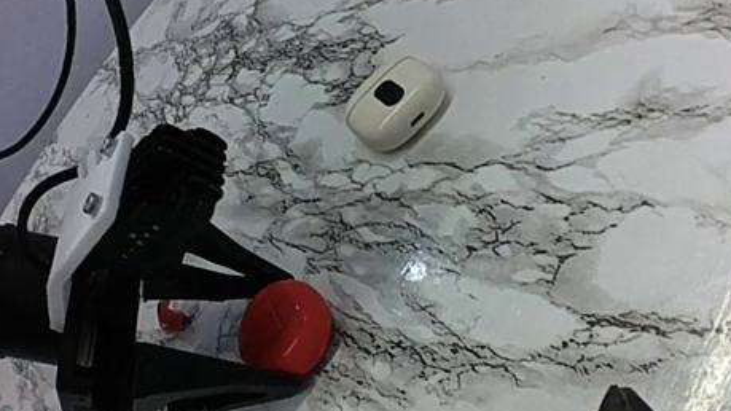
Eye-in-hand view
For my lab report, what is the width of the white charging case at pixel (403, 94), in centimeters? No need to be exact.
5 cm
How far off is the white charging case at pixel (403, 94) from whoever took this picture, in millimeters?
273 mm
